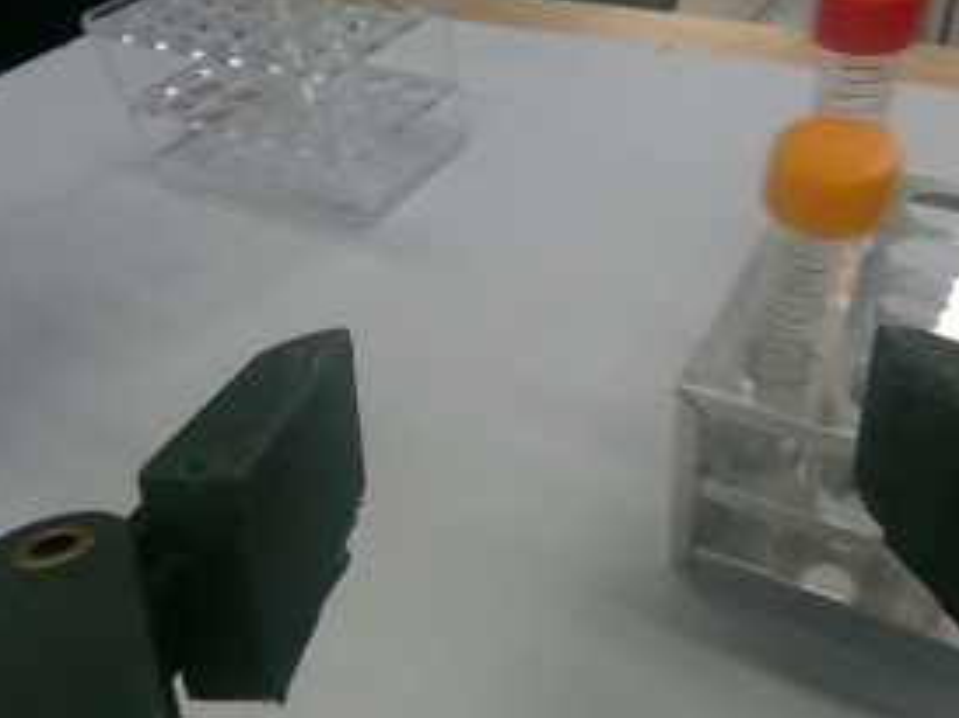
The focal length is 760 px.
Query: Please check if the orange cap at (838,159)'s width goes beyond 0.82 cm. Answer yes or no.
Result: Yes.
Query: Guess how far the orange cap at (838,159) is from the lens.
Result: That's 5 in.
